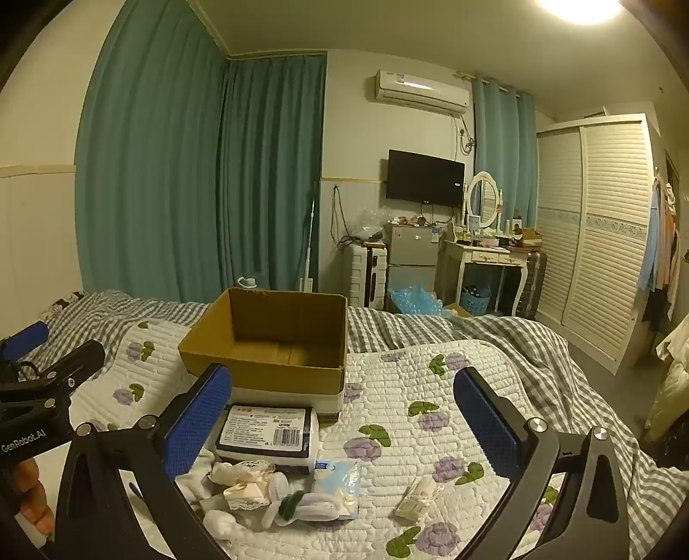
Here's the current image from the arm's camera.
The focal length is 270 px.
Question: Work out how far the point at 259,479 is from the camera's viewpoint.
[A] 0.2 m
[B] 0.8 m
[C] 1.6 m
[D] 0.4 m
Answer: A

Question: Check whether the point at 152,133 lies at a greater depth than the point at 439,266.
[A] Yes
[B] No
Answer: B

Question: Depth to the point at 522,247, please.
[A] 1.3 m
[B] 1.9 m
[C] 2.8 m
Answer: B

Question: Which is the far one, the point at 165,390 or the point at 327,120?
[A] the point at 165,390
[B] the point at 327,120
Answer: B

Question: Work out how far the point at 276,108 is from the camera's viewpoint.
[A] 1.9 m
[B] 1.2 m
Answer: A

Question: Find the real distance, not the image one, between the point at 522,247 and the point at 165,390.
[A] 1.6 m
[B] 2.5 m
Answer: B

